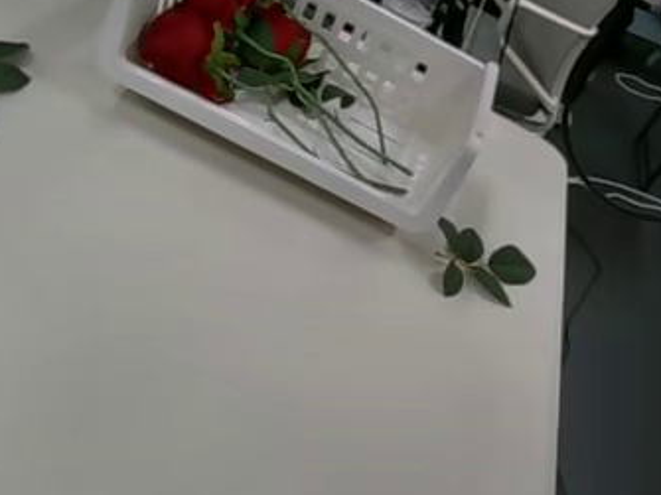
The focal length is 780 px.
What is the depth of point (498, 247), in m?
0.868
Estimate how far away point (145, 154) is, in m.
0.712
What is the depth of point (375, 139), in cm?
90.4
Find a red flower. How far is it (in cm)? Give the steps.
Position in the image: (289, 36)
Edges: (263, 13), (305, 58)
Apparent size = √((305 − 263)² + (58 − 13)²) = 62 px
Actual size ≈ 6.5 cm
Distance = focal length × actual size / apparent size = 780 × 6.5 / 62 = 81.8 cm
